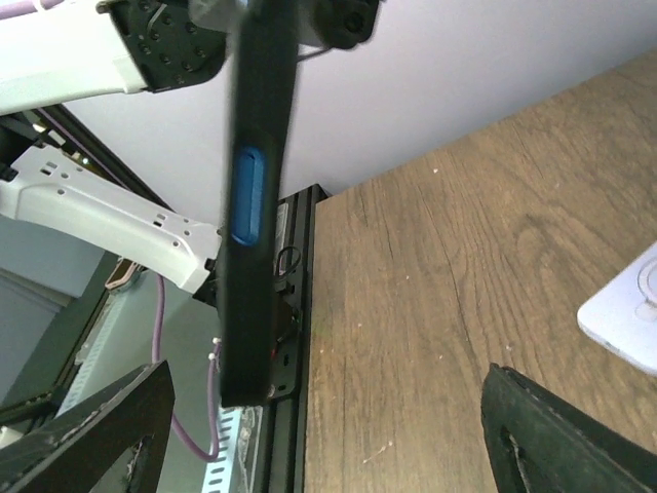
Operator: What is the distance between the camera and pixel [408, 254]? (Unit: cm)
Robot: 50.2 cm
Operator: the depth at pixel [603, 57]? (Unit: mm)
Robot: 582 mm
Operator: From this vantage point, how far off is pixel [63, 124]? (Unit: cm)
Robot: 64.3 cm
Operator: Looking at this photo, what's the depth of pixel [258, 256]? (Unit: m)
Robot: 0.083 m
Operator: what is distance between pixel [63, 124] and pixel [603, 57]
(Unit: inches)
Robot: 33.1 in
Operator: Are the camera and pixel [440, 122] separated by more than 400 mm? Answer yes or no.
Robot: Yes
